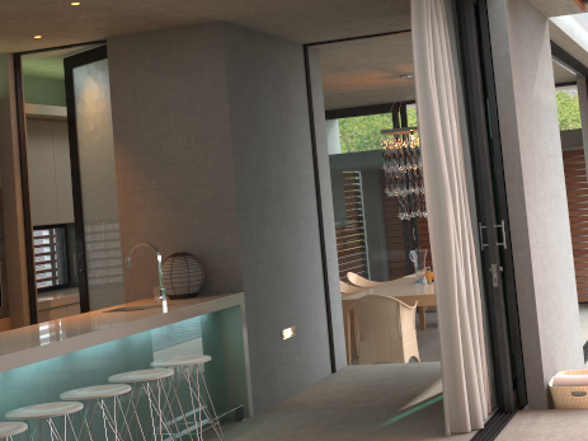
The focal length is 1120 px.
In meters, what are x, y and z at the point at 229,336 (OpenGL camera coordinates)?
(-0.47, -0.84, -8.44)

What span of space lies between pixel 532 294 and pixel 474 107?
1337mm

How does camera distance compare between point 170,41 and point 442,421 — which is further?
point 170,41

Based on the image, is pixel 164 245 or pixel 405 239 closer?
pixel 164 245

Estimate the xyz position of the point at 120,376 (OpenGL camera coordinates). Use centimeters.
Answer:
(-100, -89, -665)

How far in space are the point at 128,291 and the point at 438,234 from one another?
2795 millimetres

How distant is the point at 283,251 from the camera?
9285mm

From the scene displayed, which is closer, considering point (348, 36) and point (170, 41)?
point (170, 41)

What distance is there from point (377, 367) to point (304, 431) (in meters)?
2.58

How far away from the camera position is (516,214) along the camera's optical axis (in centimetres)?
772

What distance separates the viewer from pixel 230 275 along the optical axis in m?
8.51

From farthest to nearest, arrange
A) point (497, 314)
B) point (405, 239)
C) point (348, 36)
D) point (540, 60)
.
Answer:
point (405, 239), point (348, 36), point (540, 60), point (497, 314)

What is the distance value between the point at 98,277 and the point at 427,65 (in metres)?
3.69

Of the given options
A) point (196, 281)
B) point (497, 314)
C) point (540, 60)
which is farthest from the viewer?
point (540, 60)

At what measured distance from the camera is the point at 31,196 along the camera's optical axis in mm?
9970

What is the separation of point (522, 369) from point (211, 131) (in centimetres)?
287

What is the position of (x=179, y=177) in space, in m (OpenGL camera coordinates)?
(-0.87, 0.33, -8.63)

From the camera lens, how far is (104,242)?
934 centimetres

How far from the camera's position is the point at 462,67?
7.84 meters

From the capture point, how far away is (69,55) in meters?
9.59

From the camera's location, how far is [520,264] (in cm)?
773

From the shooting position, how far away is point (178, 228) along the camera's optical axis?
341 inches

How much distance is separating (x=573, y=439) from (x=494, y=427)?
0.63 meters
